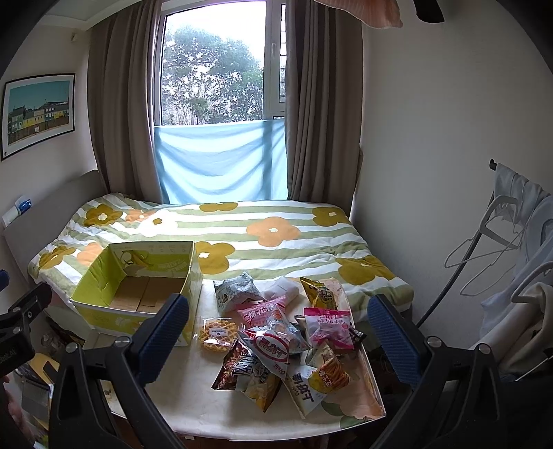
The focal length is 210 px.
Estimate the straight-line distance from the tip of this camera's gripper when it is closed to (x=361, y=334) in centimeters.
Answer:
31.1

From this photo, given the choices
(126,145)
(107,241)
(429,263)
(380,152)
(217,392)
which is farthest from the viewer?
(126,145)

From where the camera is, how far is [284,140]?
1.420 m

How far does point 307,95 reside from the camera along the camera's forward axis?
110.5 cm

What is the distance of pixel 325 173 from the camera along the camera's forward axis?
142.9cm

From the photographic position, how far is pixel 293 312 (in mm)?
463

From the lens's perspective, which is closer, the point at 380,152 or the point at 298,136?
the point at 380,152

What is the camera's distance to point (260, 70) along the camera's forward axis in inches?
47.36

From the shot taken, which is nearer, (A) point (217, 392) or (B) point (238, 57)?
(A) point (217, 392)

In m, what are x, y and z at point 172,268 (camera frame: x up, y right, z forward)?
(-0.088, -0.280, 0.517)

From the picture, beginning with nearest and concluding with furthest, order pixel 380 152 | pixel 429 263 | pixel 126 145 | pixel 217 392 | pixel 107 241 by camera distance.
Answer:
1. pixel 217 392
2. pixel 429 263
3. pixel 107 241
4. pixel 380 152
5. pixel 126 145

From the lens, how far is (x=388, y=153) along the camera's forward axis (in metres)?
0.938

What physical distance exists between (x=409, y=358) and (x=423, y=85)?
97.3 cm

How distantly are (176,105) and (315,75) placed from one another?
3.418 feet

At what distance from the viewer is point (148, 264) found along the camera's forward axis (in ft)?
1.664

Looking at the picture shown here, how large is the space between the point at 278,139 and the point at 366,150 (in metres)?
0.622

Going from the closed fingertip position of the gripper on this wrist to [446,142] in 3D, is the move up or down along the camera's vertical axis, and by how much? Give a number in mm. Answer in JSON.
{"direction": "up", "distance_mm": 369}

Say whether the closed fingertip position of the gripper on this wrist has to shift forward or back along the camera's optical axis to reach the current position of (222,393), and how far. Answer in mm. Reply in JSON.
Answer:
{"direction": "forward", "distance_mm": 161}

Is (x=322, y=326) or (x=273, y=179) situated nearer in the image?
(x=322, y=326)

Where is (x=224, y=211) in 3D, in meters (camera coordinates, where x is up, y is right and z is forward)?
(0.143, -0.314, 1.226)

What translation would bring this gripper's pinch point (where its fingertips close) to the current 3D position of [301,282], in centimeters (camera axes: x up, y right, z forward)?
(-7.6, 5.7, 36.5)

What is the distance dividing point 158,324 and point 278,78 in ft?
5.315

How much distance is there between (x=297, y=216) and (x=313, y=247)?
28.9 centimetres

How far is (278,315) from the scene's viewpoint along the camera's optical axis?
0.358 metres

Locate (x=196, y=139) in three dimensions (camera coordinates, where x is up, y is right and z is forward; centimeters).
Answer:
(69.5, -58.1, 134.3)

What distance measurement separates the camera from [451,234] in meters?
0.562

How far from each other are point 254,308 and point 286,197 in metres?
1.258
